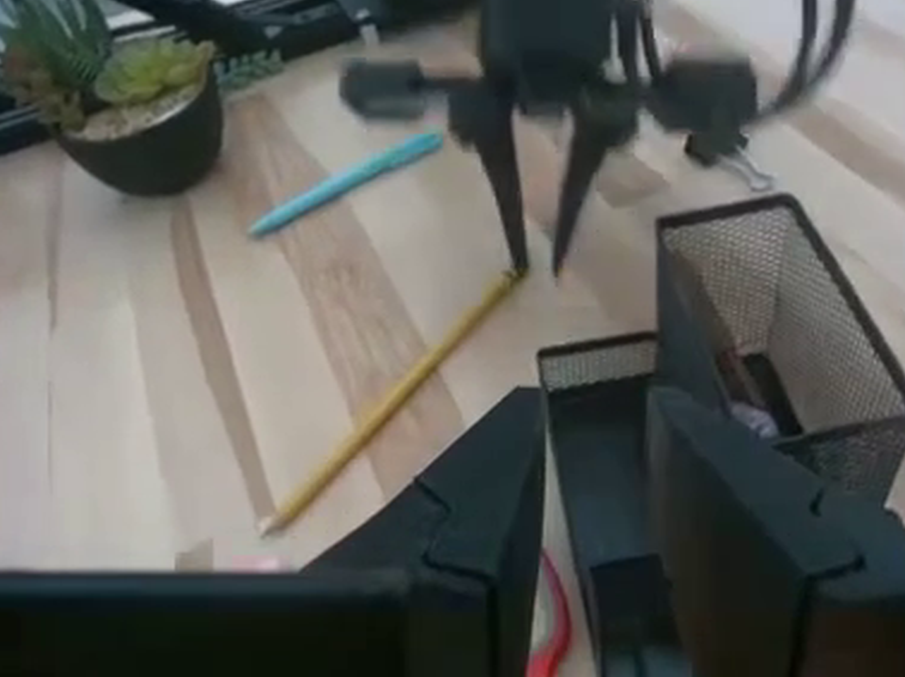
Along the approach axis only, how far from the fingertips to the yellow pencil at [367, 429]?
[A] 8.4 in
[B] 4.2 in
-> A
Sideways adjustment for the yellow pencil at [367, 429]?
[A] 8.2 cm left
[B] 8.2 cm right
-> A
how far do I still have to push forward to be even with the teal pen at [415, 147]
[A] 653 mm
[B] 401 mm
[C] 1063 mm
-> B
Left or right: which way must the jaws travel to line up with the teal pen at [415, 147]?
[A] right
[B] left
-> B
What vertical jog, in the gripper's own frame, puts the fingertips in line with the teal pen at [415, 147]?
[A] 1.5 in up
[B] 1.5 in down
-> B
